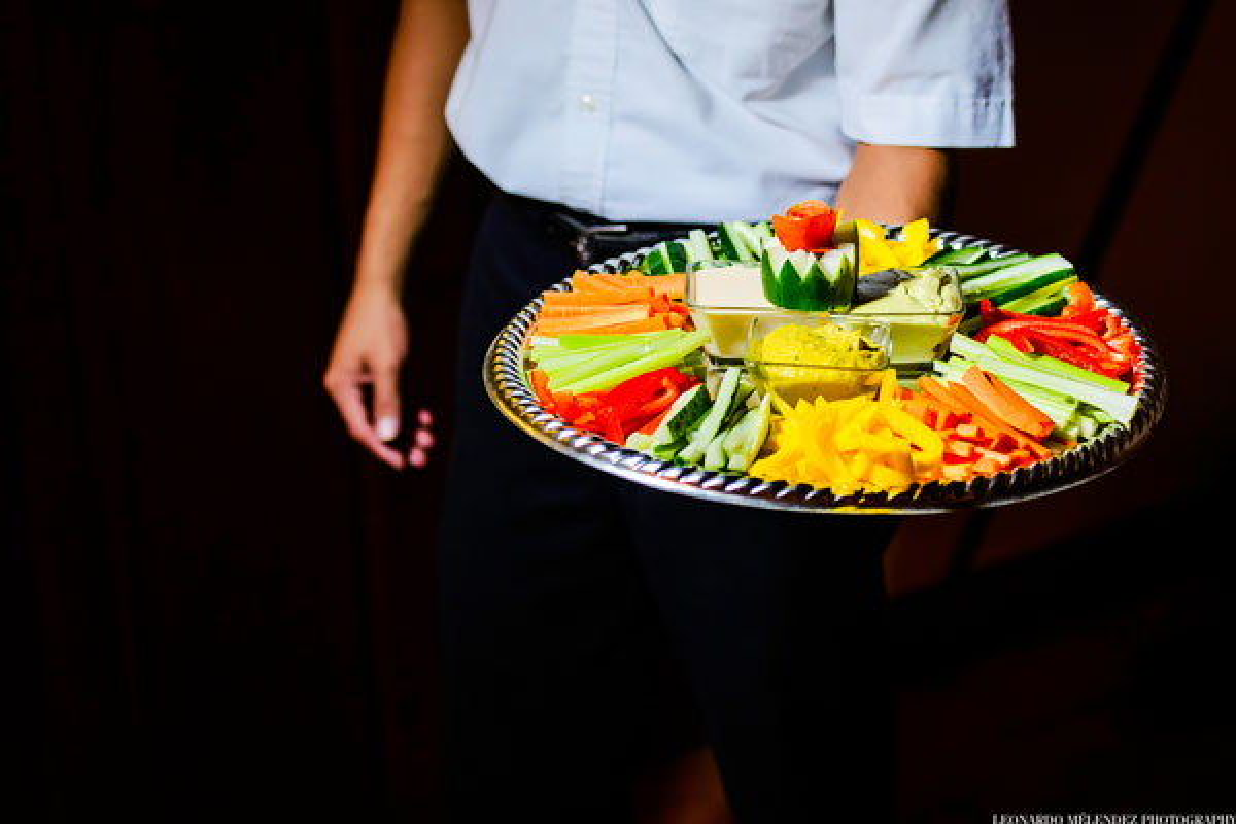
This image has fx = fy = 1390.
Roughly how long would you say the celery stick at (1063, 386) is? 0.112 meters.
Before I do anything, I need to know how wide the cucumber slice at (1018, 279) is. 0.024 meters.
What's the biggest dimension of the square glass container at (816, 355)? 0.095 meters.
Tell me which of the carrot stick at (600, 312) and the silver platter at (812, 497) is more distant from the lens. The carrot stick.
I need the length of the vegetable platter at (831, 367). 0.465 meters.
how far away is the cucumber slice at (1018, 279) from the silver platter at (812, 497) 0.325 meters.
